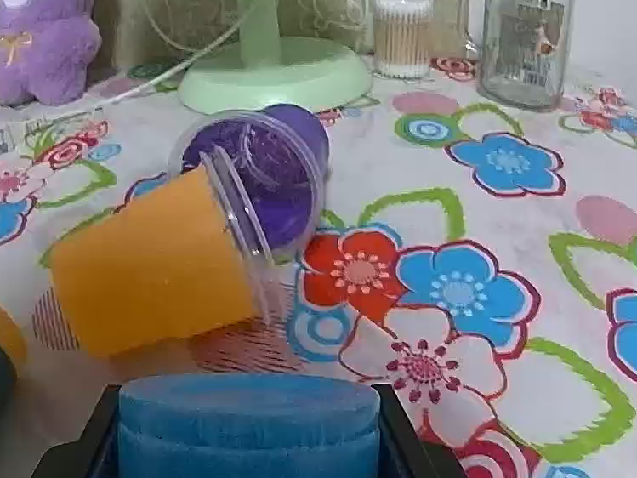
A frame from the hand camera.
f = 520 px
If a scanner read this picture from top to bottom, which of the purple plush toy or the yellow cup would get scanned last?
the yellow cup
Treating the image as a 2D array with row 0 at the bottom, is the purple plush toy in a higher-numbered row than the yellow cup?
yes
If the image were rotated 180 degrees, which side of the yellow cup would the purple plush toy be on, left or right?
right
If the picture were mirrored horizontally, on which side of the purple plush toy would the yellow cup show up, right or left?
left
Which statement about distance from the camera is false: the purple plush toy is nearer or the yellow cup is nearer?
the purple plush toy is nearer
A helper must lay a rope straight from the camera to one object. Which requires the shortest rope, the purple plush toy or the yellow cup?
the yellow cup
